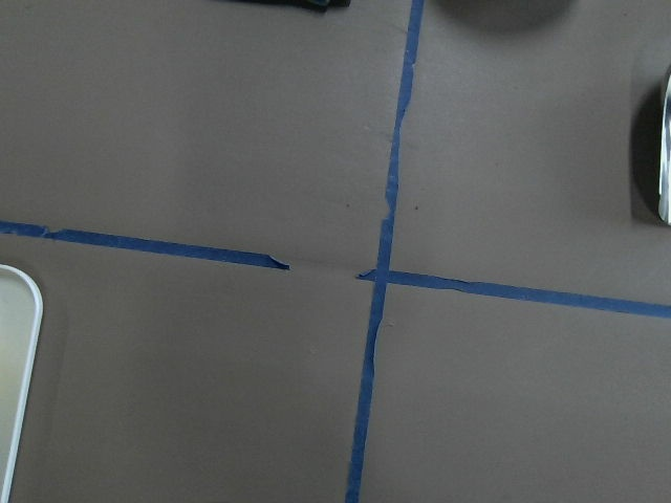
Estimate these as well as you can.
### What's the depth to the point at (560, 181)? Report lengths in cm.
39.1

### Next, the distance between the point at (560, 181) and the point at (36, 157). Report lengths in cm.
42.7

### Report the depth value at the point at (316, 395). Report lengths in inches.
14.8

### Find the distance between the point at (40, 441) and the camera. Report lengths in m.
0.371

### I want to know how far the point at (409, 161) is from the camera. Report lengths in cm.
39.4

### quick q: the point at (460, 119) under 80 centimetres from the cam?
yep

